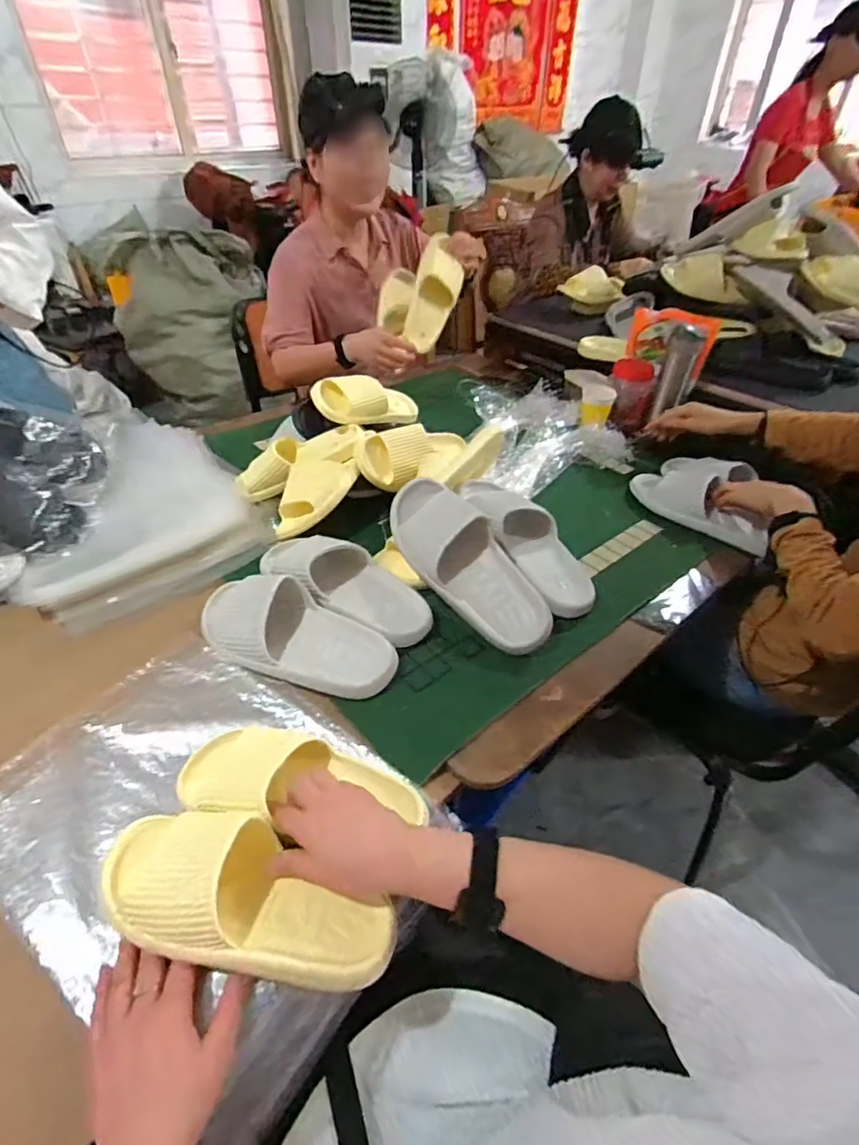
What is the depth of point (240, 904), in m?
0.416
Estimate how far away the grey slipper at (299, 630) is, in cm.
67.4
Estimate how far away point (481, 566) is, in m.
0.685
